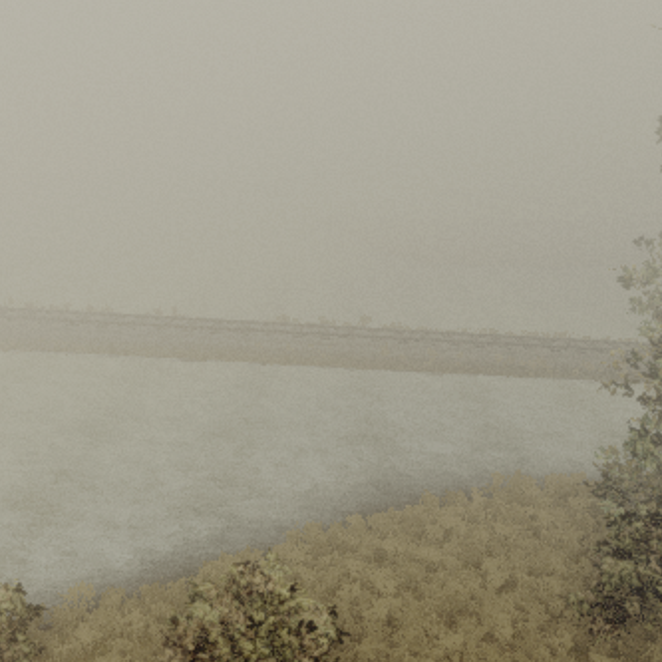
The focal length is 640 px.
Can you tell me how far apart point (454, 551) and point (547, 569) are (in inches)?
95.0

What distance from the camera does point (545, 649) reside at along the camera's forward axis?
13.7 m

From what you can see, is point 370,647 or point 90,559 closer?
point 370,647

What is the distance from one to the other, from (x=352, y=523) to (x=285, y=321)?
806 inches

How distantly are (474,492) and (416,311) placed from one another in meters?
26.2

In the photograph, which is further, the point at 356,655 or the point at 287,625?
the point at 356,655

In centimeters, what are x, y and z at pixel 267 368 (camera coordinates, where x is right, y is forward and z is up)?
(-298, 3140, -181)

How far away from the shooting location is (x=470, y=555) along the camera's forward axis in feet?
55.4

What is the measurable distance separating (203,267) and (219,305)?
551 inches

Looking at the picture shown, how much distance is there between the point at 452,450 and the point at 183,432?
32.8ft

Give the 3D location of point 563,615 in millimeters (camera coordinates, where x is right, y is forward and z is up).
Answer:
(5555, 15131, -6710)

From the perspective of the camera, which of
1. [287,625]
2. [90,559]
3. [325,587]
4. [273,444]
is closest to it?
[287,625]

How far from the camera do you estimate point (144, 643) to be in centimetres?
1396

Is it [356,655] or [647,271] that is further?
[647,271]

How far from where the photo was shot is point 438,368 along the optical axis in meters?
32.1

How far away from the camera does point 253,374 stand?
1203 inches

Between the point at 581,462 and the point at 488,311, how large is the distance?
24.4 metres

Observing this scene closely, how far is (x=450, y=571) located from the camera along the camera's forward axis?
1655 cm

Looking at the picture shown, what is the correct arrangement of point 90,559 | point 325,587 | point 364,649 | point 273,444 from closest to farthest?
point 364,649, point 325,587, point 90,559, point 273,444
